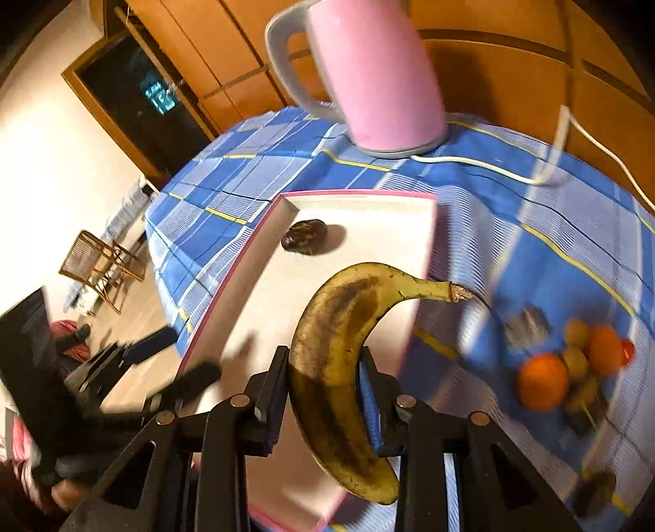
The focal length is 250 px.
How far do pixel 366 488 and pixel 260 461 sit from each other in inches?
5.09

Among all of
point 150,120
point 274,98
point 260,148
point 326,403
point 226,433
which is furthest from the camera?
point 150,120

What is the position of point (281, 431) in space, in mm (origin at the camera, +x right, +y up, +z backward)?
(-32, -115, -173)

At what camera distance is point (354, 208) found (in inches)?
10.11

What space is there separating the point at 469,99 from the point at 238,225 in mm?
438

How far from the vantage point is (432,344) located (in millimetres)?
170

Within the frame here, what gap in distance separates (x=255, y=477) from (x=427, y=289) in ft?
0.636

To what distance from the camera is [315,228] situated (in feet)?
0.784

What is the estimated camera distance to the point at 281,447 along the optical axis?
0.167 meters

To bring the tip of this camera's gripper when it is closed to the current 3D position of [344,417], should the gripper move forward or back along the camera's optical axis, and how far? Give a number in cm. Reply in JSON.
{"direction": "back", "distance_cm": 4.1}

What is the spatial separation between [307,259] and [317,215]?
6.3 cm

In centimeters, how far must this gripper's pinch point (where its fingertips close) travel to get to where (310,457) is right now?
9.5

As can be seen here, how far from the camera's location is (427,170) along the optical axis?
10.30 inches

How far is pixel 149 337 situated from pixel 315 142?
38.7 centimetres

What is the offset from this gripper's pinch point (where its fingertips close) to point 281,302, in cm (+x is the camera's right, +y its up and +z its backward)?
(-4.1, 2.0, -11.2)

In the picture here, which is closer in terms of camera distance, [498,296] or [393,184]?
[498,296]

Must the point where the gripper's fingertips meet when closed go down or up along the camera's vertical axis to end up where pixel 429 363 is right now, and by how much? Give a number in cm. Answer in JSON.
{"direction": "down", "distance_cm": 1.9}

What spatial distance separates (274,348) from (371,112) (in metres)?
0.286

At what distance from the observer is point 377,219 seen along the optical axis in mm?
247

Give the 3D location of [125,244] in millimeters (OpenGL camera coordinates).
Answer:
(-1778, 372, -1727)

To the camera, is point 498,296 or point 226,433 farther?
point 498,296

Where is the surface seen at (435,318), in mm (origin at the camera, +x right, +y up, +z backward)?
(86, -25, -179)

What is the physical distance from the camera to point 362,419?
0.289ft

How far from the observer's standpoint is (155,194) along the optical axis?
67.60 inches

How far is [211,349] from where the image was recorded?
238mm

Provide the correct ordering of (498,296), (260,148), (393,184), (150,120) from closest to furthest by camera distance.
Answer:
1. (498,296)
2. (393,184)
3. (260,148)
4. (150,120)

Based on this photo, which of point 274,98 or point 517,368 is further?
point 274,98
